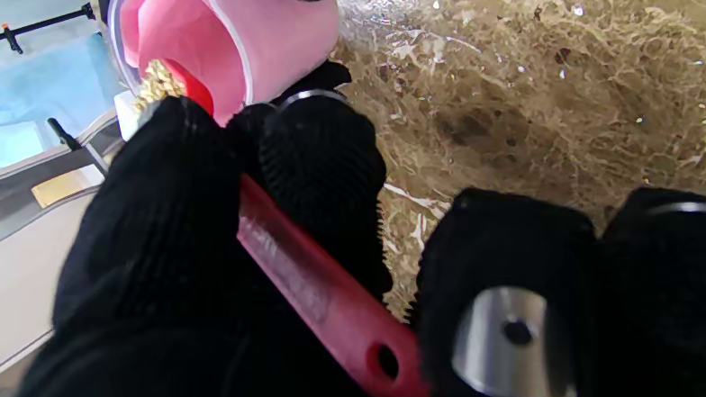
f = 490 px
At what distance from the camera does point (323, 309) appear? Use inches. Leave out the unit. 3.0
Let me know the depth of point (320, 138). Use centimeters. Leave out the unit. 8.6
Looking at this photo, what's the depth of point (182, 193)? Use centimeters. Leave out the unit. 7.2
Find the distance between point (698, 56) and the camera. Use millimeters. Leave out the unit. 220
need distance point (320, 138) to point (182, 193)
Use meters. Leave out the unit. 0.026
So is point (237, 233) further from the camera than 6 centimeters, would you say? Yes.
